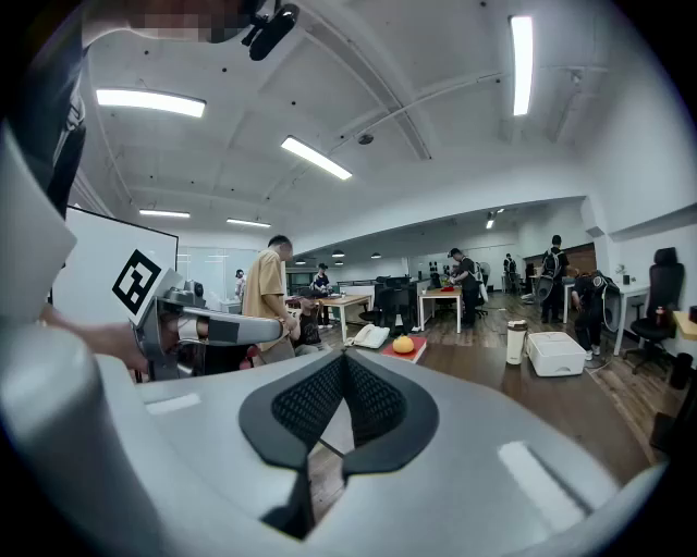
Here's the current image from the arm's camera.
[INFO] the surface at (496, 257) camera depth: 469 cm
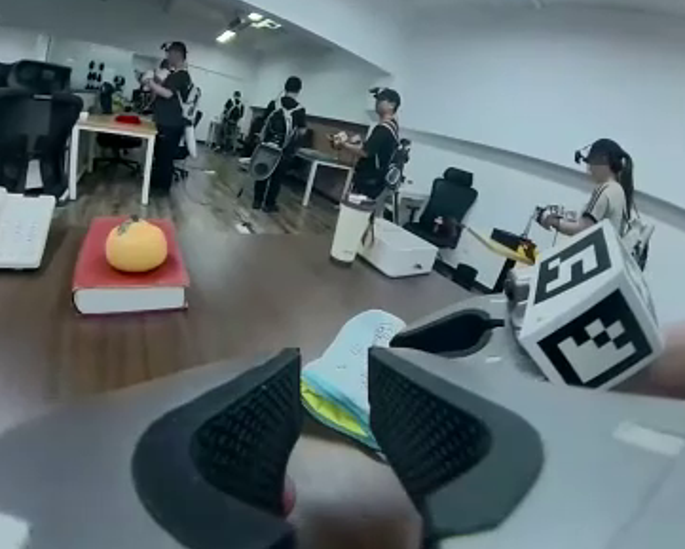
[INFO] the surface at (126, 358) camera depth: 32 cm
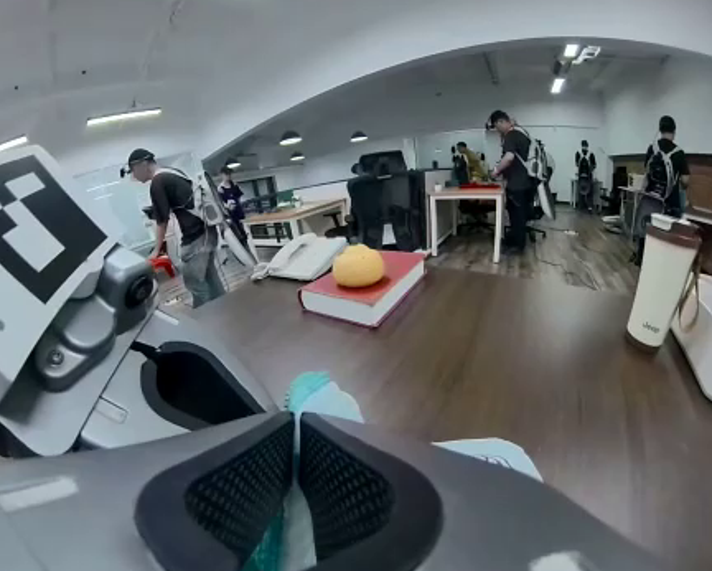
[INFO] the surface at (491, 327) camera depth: 39 cm
